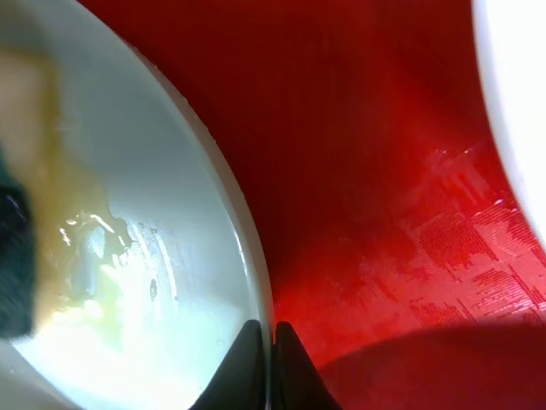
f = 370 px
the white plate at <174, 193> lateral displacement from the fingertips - 28 millimeters to the left.
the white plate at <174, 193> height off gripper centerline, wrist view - 28 millimeters up.
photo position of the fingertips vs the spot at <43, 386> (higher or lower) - Higher.
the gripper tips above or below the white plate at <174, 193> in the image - Below.
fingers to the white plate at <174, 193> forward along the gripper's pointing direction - 30 millimeters.
